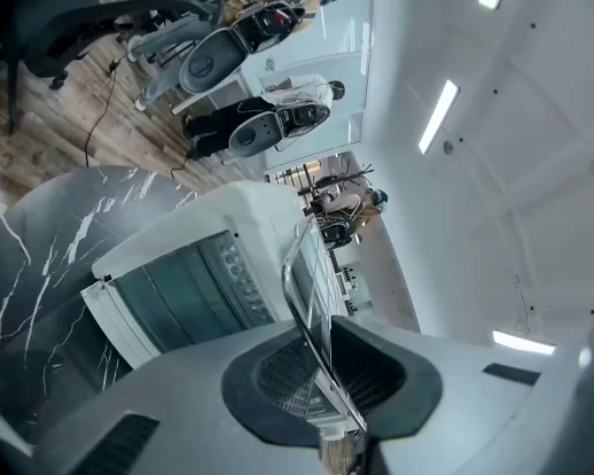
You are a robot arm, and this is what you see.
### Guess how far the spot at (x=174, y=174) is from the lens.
54 in

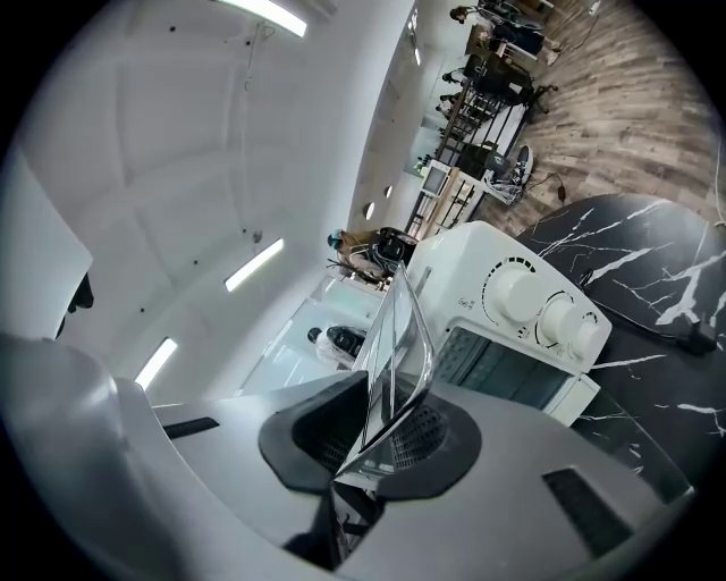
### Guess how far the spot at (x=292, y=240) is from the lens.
146 in

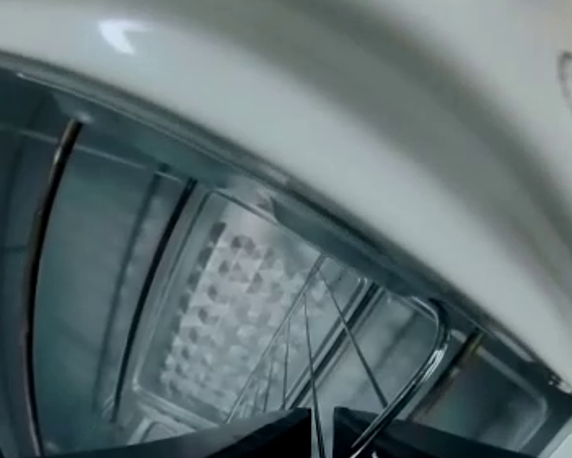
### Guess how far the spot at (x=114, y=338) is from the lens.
8 in

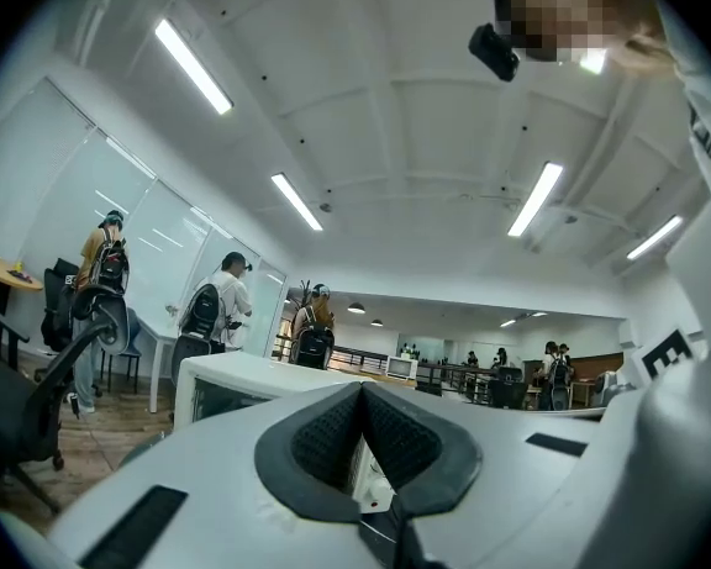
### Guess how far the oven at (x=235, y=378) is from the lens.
9 in

